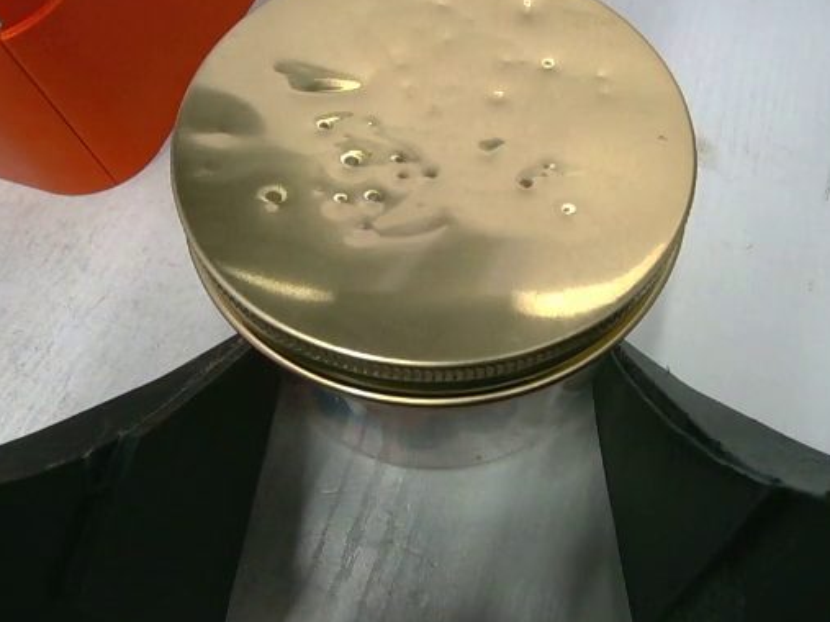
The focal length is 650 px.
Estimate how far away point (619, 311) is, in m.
0.088
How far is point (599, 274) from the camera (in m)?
0.088
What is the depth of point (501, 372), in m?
0.085
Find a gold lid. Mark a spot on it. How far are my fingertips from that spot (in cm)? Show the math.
Where the fingertips would meet: at (433, 350), depth ≈ 14.9 cm
Gold lid: at (434, 154), depth ≈ 9.7 cm
Forward = object depth − fingertip depth = 9.7 − 14.9 = -5.2 cm
Right of the fingertips ≈ 0.2 cm
Down from the fingertips ≈ -3.5 cm
Total distance = √(forward² + right² + down²) = √((-5.2)² + 0.2² + (-3.5)²) = 6.3 cm
